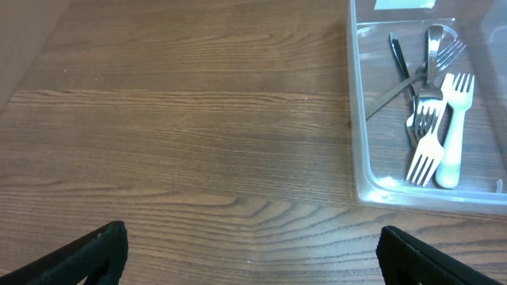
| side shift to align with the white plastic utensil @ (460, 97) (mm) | right: 265 |
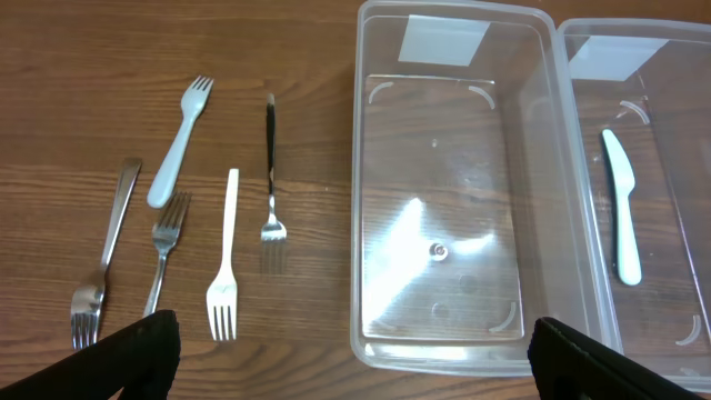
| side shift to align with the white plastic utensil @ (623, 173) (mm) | right: 292 |
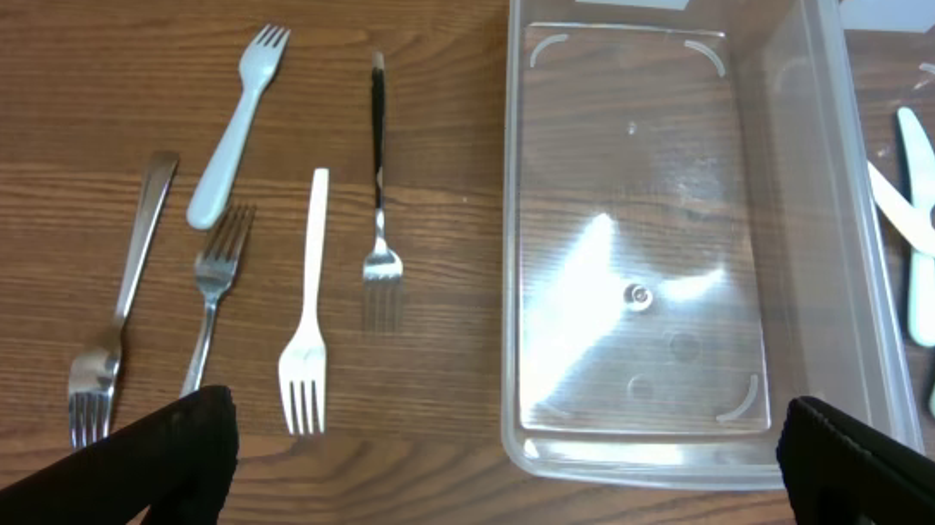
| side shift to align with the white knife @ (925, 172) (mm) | right: 293 |
